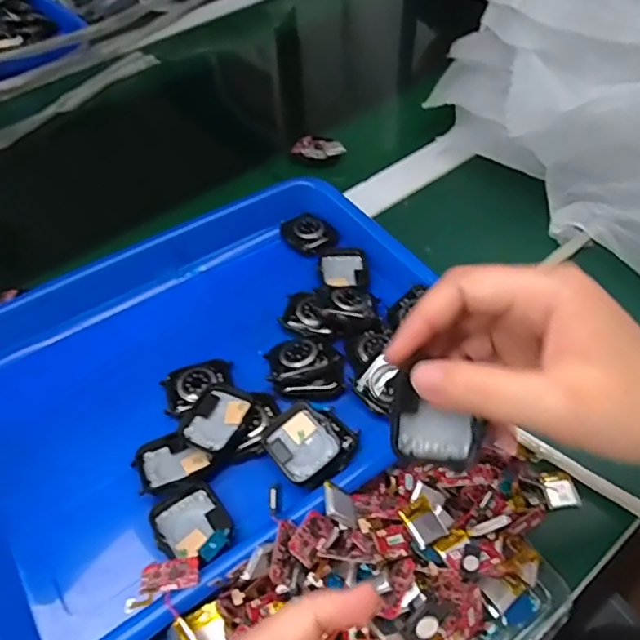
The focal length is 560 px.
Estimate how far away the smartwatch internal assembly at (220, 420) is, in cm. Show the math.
Edges: (239, 390), (194, 447)
Real span ≈ 4.3 cm
Apparent span = √((239 - 194)² + (447 - 390)²) = 73 px
Depth = focal length · real span / apparent span = 560 · 4.3 / 73 = 33.0 cm
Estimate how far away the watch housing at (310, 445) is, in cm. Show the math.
Edges: (279, 416), (338, 474)
Real span ≈ 4.8 cm
Apparent span = √((338 - 279)² + (474 - 416)²) = 83 px
Depth = focal length · real span / apparent span = 560 · 4.8 / 83 = 32.4 cm
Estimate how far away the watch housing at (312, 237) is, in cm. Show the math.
Edges: (288, 245), (329, 223)
Real span ≈ 3.7 cm
Apparent span = √((329 - 288)² + (245 - 223)²) = 47 px
Depth = focal length · real span / apparent span = 560 · 3.7 / 47 = 44.1 cm
